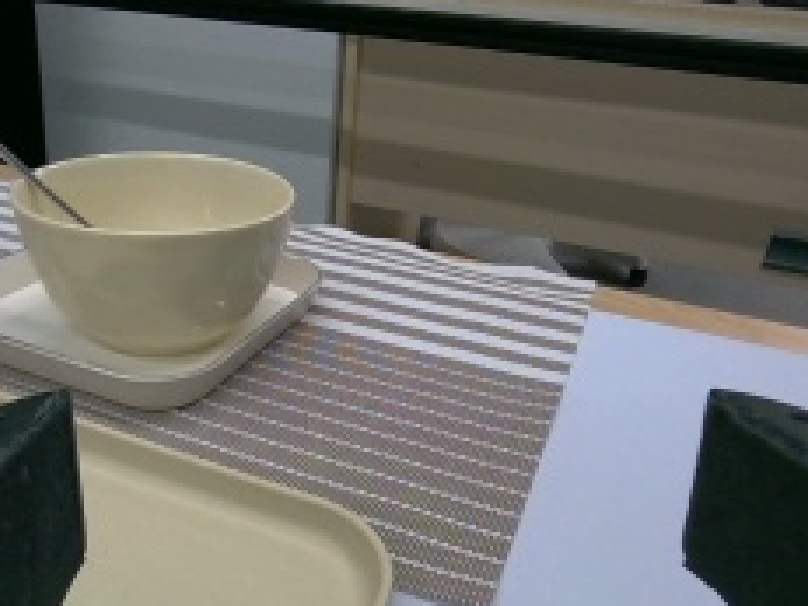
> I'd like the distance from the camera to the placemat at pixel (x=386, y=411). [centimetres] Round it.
31 centimetres, roughly.
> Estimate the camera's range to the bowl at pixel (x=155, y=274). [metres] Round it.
I'd say 0.29 metres.
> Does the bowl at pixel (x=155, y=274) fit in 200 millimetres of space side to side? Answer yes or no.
yes
